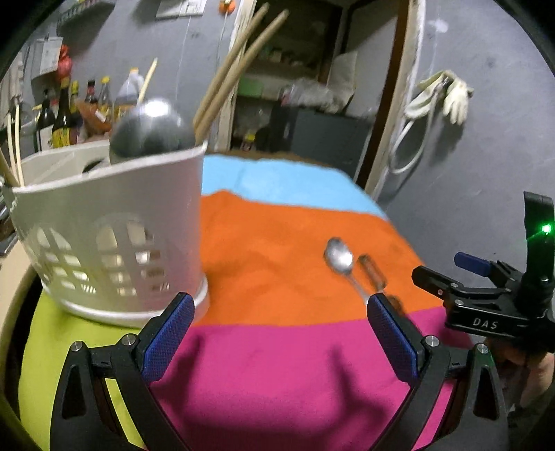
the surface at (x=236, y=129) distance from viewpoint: 176.9 cm
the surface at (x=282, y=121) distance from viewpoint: 119.9 cm
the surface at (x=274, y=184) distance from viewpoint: 35.1 cm
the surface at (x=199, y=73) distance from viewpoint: 52.3 cm
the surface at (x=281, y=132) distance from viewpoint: 121.9 cm
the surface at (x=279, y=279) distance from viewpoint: 20.1 cm
